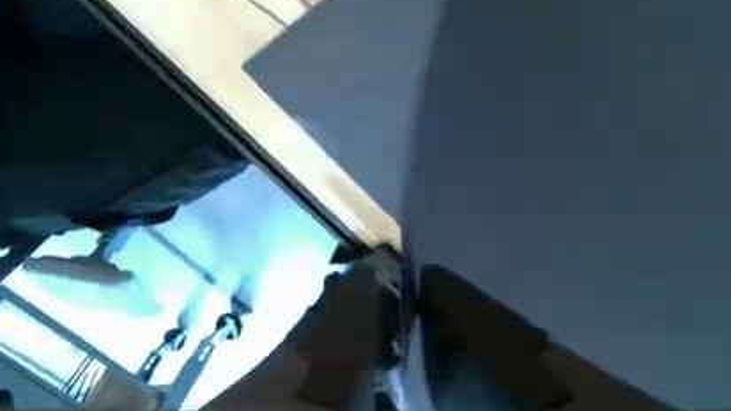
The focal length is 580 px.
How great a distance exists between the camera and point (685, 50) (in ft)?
0.645

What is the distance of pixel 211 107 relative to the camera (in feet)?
1.031

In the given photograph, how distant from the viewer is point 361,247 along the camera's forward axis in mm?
348

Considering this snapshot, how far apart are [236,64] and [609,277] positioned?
210 mm

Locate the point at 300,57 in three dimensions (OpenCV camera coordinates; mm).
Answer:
(-30, -68, 261)

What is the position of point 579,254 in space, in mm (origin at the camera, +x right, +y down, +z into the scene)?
(102, 23, 275)

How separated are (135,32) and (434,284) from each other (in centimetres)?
26.5

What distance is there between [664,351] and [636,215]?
7.9 cm

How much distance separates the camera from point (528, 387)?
62 mm

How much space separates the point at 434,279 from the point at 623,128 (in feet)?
0.540

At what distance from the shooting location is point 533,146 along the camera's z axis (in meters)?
0.244

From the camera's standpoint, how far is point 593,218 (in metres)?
0.260

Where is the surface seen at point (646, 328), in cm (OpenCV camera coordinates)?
(13.7, 6.0, 28.2)

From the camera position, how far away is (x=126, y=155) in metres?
0.581

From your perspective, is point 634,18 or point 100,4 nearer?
point 634,18

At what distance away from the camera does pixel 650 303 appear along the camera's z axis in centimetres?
27.7

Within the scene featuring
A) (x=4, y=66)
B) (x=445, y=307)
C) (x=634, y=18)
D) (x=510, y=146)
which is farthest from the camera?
(x=4, y=66)

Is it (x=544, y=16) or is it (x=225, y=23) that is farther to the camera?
(x=225, y=23)

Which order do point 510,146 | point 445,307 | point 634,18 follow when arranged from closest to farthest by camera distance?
point 445,307 → point 634,18 → point 510,146

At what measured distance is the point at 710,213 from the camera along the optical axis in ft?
0.783

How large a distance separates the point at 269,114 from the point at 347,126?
0.153ft

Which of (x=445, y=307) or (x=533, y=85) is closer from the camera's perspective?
(x=445, y=307)

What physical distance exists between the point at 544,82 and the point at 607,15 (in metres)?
0.034
